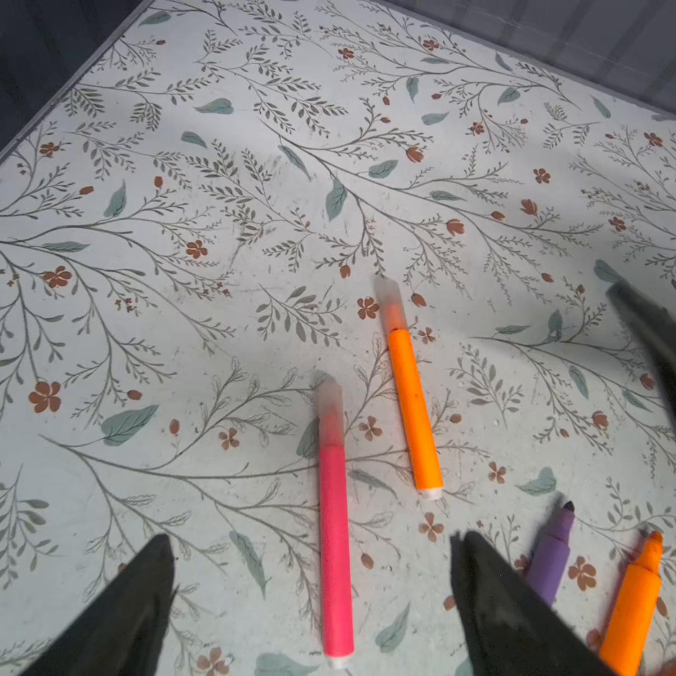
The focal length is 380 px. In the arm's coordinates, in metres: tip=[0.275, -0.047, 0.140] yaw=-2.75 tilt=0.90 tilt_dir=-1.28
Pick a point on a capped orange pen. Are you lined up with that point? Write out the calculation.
Capped orange pen: pixel (411, 403)
Going straight down, the gripper lands at: (282, 538)
Error right in the picture ≈ 0.077 m
Error up in the picture ≈ 0.070 m
Picture right, in the arm's axes = (cos(yaw), sin(yaw)) = (cos(-2.75), sin(-2.75)) = (-0.924, -0.382)
Picture up, in the arm's axes = (-sin(yaw), cos(yaw)) = (0.382, -0.924)
Move = error right · picture right + error up · picture up = 0.077 · (-0.924, -0.382) + 0.070 · (0.382, -0.924) = (-0.044, -0.094) m
New position = tip + move = (0.275, -0.047) + (-0.044, -0.094) = (0.231, -0.141) m
Distance to move = √((-0.044)² + (-0.094)²) = 0.104 m
Lined up (within 0.02 m)? 0.104 ≥ 0.02, so no
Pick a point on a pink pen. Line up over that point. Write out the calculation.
Pink pen: pixel (335, 527)
Going straight down, the gripper lands at: (282, 538)
Error right in the picture ≈ 0.028 m
Error up in the picture ≈ 0.005 m
Picture right, in the arm's axes = (cos(yaw), sin(yaw)) = (cos(-2.75), sin(-2.75)) = (-0.924, -0.382)
Picture up, in the arm's axes = (-sin(yaw), cos(yaw)) = (0.382, -0.924)
Move = error right · picture right + error up · picture up = 0.028 · (-0.924, -0.382) + 0.005 · (0.382, -0.924) = (-0.024, -0.015) m
New position = tip + move = (0.275, -0.047) + (-0.024, -0.015) = (0.251, -0.062) m
Distance to move = √((-0.024)² + (-0.015)²) = 0.028 m
Lined up already (within 0.02 m)? 0.028 ≥ 0.02, so no
